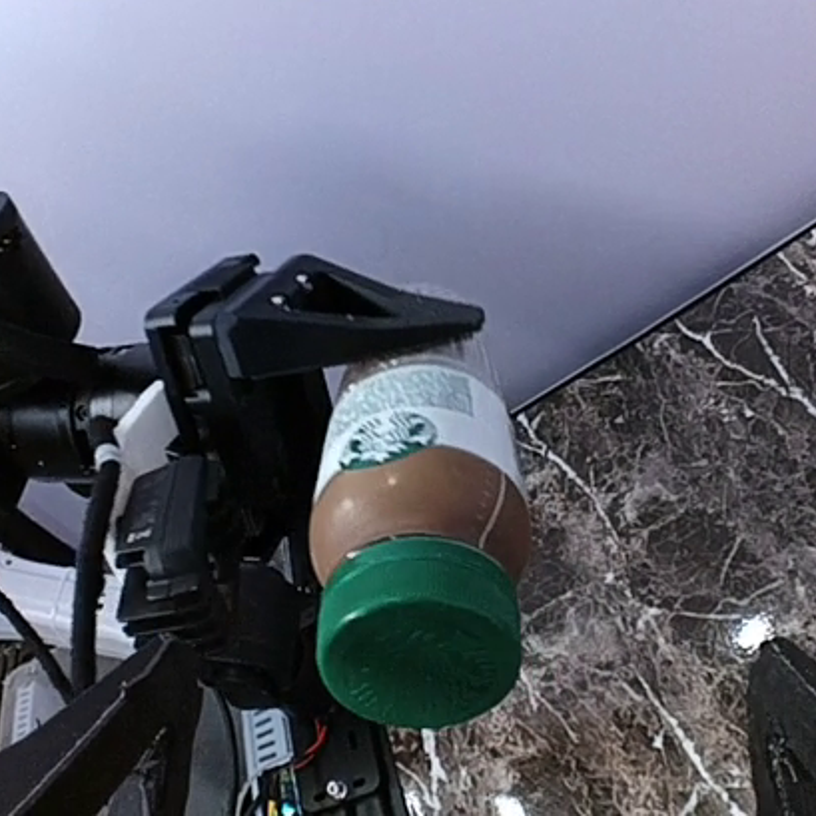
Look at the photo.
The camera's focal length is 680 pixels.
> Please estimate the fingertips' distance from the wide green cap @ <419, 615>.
0.8 inches
